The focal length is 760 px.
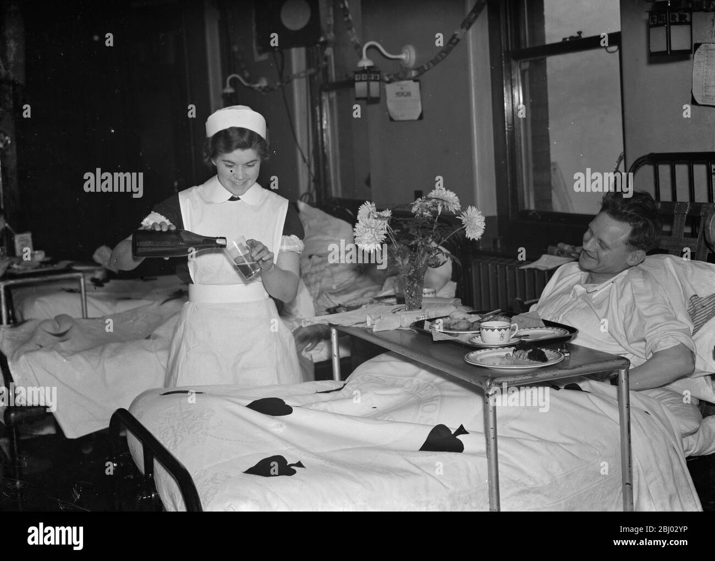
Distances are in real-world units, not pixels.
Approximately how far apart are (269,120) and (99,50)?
154cm

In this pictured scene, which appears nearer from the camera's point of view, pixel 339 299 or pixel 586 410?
pixel 586 410

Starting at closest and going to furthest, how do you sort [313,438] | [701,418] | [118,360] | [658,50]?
[313,438], [701,418], [658,50], [118,360]

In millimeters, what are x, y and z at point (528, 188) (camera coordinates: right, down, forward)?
(976, -523, 4320)

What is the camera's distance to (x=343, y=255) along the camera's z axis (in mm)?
4762

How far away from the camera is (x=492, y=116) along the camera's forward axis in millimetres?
4332

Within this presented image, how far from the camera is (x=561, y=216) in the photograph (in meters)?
4.04

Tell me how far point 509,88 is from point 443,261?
1786 millimetres

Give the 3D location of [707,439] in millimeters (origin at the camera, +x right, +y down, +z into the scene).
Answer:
(1164, 531, 2525)

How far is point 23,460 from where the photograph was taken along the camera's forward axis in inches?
150

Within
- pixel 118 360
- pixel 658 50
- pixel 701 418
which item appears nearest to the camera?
pixel 701 418

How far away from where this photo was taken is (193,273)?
9.35ft

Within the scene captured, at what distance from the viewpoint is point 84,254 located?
20.6ft

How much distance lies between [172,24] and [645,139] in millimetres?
5101

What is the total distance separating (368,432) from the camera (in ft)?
7.11

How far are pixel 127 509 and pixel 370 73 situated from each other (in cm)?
322

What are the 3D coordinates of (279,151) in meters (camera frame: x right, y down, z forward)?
(-0.64, -1.07, 6.28)

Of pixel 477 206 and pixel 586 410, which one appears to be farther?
pixel 477 206

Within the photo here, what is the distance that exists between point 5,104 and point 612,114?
437 cm

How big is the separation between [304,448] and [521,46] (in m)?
2.92

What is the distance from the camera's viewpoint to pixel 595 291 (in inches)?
107

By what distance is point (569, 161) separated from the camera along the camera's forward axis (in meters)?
3.94
